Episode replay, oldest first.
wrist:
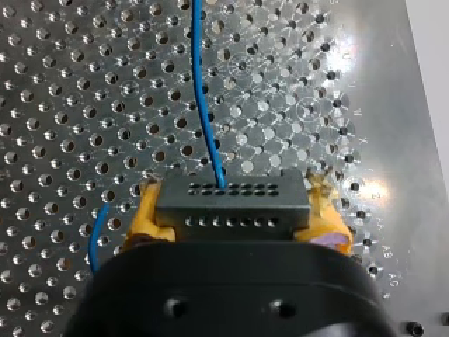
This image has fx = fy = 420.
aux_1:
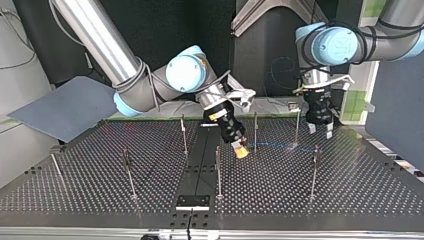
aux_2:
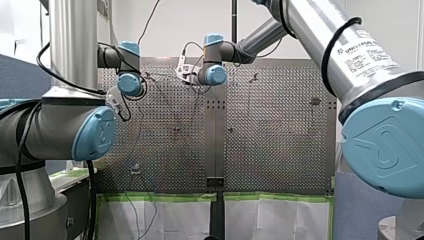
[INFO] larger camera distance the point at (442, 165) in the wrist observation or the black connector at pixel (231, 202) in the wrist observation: The point at (442, 165) in the wrist observation
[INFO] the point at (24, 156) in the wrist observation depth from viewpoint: 29.5 centimetres
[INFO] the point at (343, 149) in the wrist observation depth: 29.3 centimetres
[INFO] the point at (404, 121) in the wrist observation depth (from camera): 29.2 centimetres
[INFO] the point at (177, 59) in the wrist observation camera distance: 29.5 centimetres
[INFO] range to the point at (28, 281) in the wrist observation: 29.5 centimetres
